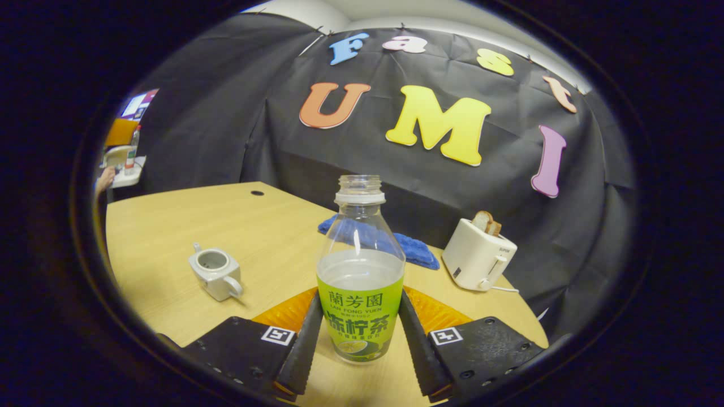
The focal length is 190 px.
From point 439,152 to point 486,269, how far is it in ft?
1.465

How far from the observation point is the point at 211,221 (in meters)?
0.345

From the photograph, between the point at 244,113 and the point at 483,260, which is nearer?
the point at 483,260

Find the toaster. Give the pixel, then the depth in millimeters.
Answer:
[478,254], 344 millimeters

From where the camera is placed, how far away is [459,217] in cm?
55.5

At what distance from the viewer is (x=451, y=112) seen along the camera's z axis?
0.528m

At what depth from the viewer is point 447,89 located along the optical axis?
51.8 centimetres

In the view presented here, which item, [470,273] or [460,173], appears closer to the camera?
[470,273]

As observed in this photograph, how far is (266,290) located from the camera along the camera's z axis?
0.737 feet

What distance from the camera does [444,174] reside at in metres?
0.561

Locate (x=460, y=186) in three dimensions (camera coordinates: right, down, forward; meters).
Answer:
(0.322, -0.081, 0.542)

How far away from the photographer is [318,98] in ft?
2.398

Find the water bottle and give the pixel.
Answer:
(361, 271)

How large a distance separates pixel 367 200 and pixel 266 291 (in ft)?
0.799

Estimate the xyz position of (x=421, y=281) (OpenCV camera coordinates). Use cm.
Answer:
(13.5, 19.4, 37.8)

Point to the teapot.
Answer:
(214, 275)

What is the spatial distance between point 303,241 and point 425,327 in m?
0.396

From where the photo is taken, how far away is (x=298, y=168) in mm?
776

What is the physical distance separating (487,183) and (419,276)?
1.336ft

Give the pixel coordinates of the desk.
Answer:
(170, 226)

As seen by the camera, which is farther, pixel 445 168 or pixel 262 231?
pixel 445 168
